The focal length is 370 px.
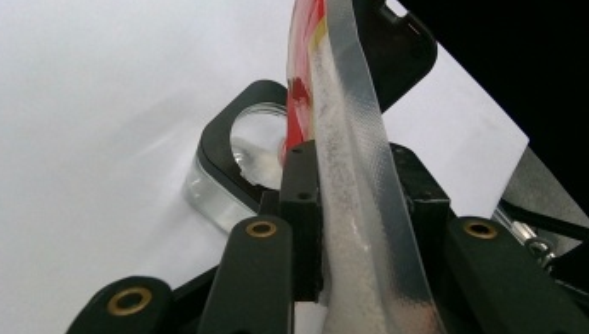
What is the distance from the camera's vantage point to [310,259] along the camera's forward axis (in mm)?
85

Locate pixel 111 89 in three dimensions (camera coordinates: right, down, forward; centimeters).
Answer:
(-13.5, -5.7, 27.9)

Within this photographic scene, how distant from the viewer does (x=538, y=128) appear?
1097 mm

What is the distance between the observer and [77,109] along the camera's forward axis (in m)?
0.265

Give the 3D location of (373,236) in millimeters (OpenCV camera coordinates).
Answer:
(17, 14, 77)

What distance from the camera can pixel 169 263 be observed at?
252 mm

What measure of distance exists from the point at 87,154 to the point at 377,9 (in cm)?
20.9

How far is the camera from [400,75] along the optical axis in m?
0.203

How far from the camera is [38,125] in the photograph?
252mm

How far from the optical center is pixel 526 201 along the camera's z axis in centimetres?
136.1

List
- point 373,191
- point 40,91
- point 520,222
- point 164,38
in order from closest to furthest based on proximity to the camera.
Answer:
1. point 373,191
2. point 40,91
3. point 164,38
4. point 520,222

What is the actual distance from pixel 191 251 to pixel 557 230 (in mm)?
1377

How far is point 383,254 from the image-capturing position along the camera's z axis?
0.074 meters

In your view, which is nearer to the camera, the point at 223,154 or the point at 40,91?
the point at 223,154

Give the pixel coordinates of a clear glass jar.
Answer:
(239, 154)

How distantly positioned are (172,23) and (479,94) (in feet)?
1.172

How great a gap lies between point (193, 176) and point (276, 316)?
0.221 meters

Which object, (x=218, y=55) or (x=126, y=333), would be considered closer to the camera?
(x=126, y=333)

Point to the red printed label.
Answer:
(302, 57)
